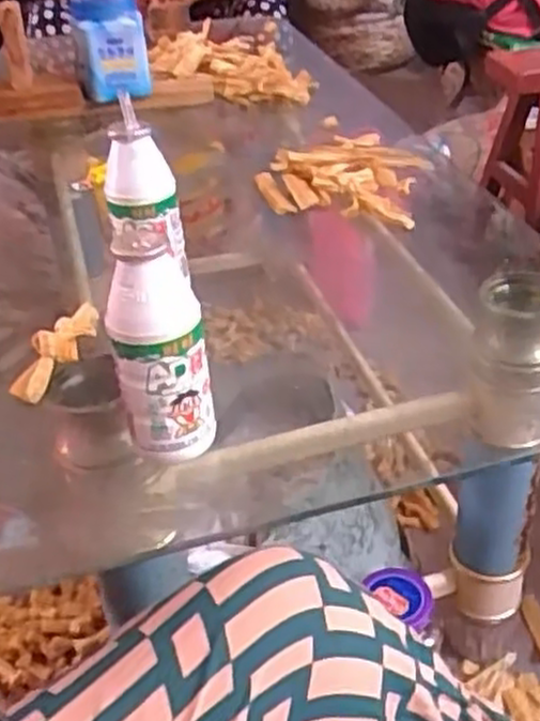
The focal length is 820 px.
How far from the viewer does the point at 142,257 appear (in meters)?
0.44

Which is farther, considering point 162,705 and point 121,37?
point 121,37

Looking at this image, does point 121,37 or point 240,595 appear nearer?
point 240,595

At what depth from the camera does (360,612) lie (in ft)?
1.53

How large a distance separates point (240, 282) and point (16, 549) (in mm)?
947

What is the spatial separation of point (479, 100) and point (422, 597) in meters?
1.58

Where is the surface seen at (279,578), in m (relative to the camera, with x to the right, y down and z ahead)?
(0.006, 0.121, 0.460)

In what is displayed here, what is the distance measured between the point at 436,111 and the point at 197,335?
6.685 feet

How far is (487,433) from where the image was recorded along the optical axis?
677 millimetres

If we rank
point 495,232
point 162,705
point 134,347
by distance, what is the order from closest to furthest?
point 162,705
point 134,347
point 495,232

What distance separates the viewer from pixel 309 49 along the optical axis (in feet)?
4.36

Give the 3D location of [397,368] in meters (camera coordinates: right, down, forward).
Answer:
(0.198, 0.013, 1.264)

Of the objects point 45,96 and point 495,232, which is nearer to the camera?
point 45,96

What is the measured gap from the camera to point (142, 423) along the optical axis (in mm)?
486

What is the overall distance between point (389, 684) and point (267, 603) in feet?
0.31

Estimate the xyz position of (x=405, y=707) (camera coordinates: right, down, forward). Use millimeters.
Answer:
(81, 208, 486)

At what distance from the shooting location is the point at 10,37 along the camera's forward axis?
968 millimetres

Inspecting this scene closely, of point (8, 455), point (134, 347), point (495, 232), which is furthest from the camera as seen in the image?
point (495, 232)

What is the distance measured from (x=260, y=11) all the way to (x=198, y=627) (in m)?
1.27

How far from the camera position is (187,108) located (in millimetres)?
1094

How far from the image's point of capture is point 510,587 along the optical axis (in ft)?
2.62

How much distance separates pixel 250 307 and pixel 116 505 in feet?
3.02

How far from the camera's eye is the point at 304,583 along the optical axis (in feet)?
1.49
